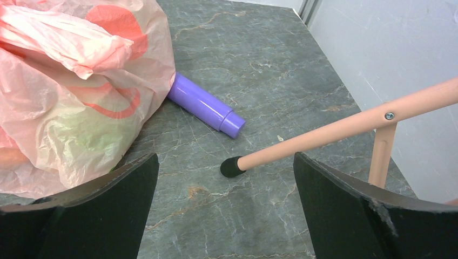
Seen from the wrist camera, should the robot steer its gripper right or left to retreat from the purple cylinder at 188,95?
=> right
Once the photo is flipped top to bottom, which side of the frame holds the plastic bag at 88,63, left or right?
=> left
